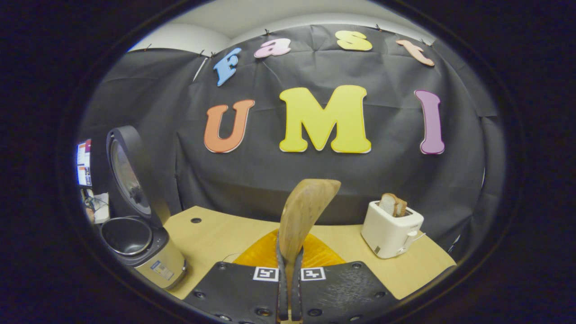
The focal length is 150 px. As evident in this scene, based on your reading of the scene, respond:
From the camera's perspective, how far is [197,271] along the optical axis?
25.9 cm

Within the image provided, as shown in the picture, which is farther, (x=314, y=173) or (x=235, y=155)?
(x=235, y=155)

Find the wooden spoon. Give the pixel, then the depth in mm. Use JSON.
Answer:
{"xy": [308, 207], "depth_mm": 94}

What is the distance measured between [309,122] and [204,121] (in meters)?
0.644

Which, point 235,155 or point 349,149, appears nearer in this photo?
point 349,149

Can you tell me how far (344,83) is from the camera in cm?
46.5

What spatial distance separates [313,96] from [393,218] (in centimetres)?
58.2

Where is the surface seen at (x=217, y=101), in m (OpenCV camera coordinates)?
(-0.417, -0.519, 0.740)

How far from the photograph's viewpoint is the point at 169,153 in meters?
0.725

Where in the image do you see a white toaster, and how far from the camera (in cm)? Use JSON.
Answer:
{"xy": [390, 234], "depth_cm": 30.5}

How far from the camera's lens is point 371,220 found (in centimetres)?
43.4

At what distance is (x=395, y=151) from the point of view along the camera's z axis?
42.9 cm

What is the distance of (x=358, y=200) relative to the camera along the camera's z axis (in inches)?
20.83

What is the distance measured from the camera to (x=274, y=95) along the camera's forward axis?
606mm

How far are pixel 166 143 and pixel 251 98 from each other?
622 mm

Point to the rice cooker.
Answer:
(141,238)

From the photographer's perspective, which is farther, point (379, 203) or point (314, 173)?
point (314, 173)

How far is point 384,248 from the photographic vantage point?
31.3 centimetres

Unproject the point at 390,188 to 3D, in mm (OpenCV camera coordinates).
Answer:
(408, 55, 469)

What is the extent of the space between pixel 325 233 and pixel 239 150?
56.2cm
